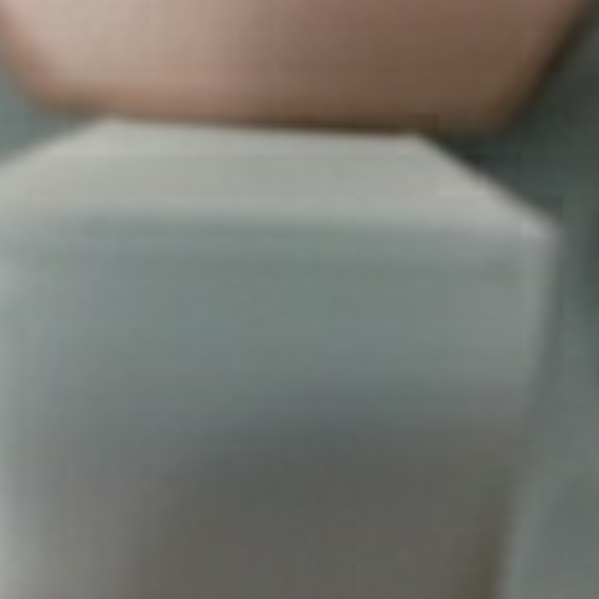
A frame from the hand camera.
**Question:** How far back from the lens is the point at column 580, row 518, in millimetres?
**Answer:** The point at column 580, row 518 sits about 74 millimetres away.

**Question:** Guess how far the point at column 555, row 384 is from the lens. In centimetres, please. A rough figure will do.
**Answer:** I'd estimate 7 centimetres.

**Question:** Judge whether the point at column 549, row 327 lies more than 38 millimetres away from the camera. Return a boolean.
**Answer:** true

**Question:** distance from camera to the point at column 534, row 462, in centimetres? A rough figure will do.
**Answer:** It's roughly 7 centimetres from the lens.

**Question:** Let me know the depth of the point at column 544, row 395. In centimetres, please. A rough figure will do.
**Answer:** Somewhere near 7 centimetres.

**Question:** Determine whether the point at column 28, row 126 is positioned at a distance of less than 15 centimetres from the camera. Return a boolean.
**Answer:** true

